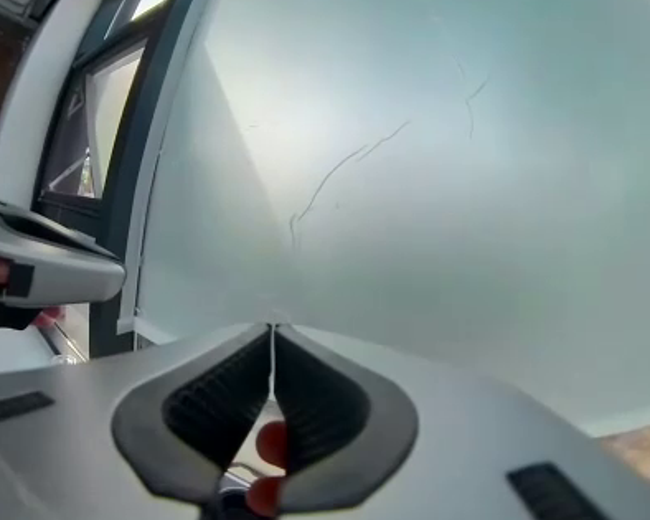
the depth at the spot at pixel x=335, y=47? approx. 0.438 meters
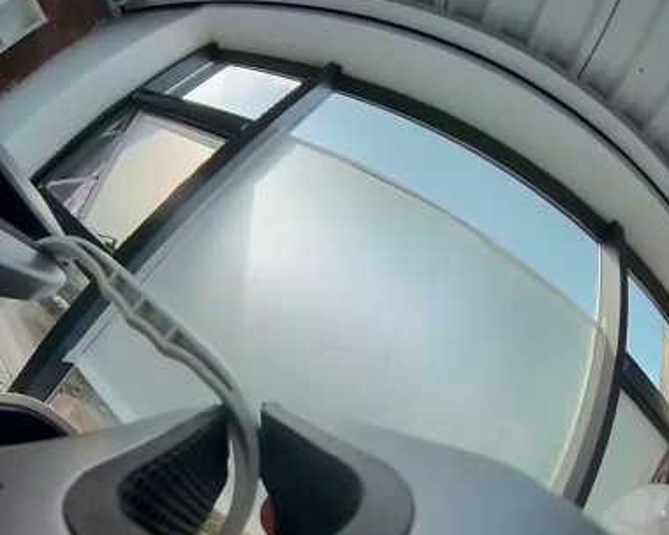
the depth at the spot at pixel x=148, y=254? approx. 0.723 meters
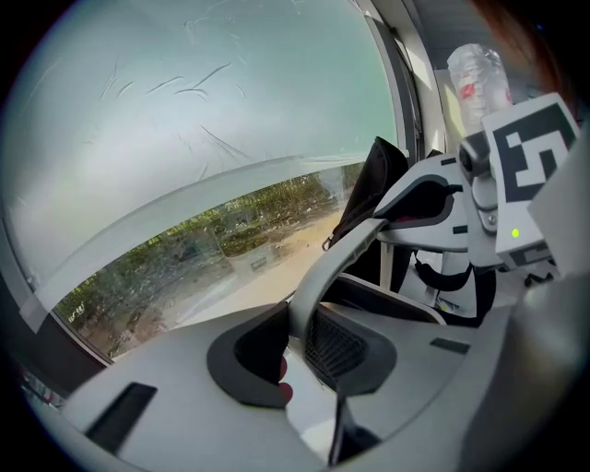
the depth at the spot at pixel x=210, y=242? approx. 0.507 meters
